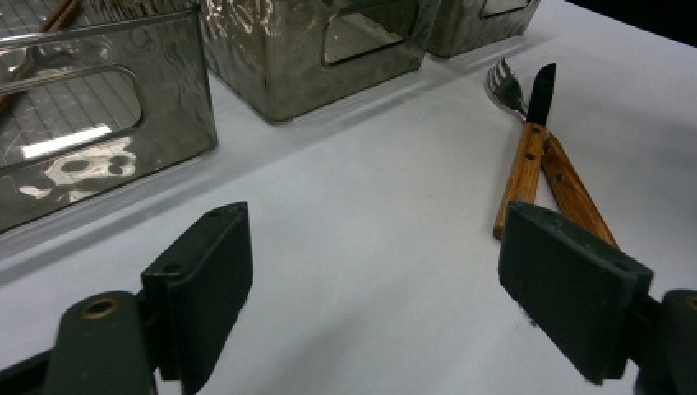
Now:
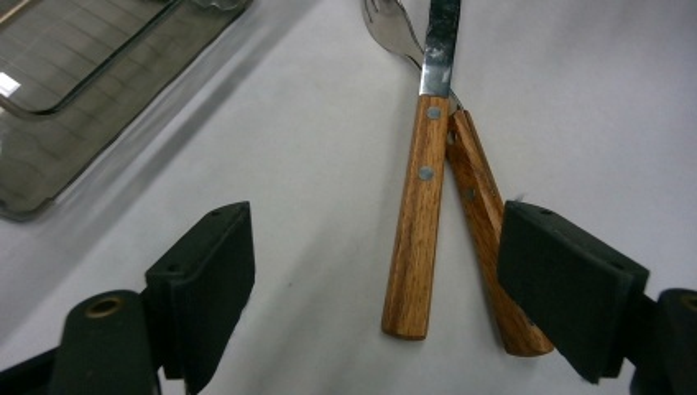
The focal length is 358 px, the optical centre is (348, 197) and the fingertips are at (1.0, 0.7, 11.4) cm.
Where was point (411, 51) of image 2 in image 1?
[520, 106]
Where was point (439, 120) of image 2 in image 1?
[540, 134]
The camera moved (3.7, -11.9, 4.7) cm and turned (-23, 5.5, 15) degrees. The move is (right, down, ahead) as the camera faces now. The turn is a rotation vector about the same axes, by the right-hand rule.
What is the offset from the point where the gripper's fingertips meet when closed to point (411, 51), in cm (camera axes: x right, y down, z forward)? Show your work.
Same point in image 1: (520, 106)
Lens distortion: small
Corrected for the turn = (520, 106) rotated by (23, -5.5, -15) degrees = (459, -116)
Parallax in y = -116 - 51 = -167 px
Pixels from centre = -116 - 197 = -313 px
Depth = (focal length * move down - pixels from centre * move ahead) / parallax = (358 * (-11.9) - (-313) * 4.7) / (-167) = (-4260.2 - (-1471.1)) / (-167) = -2789.1 / (-167) = 16.7 cm
Right of the camera = (x - centre x) * depth / focal length = (411 - 348) * 16.7 / 358 = 2.9 cm
Down from the camera = (y - centre y) * depth / focal length = (51 - 197) * 16.7 / 358 = -6.8 cm
Offset = (right, down, depth) - fingertips = (2.9, -6.8, 16.7) - (1.0, 0.7, 11.4) = (1.9, -7.5, 5.3) cm
Would closing now pinch that exact spot? no
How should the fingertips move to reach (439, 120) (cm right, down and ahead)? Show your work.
Same point in image 1: (540, 134)
Lens distortion: small
Corrected for the turn = (540, 134) rotated by (23, -5.5, -15) degrees = (485, -81)
Parallax in y = -81 - 120 = -201 px
Pixels from centre = -81 - 197 = -278 px
Depth = (focal length * move down - pixels from centre * move ahead) / parallax = (358 * (-11.9) - (-278) * 4.7) / (-201) = (-4260.2 - (-1306.6)) / (-201) = -2953.6 / (-201) = 14.7 cm
Right of the camera = (x - centre x) * depth / focal length = (439 - 348) * 14.7 / 358 = 3.7 cm
Down from the camera = (y - centre y) * depth / focal length = (120 - 197) * 14.7 / 358 = -3.2 cm
Offset = (right, down, depth) - fingertips = (3.7, -3.2, 14.7) - (1.0, 0.7, 11.4) = (2.7, -3.9, 3.3) cm
Would closing now pinch that exact spot? no
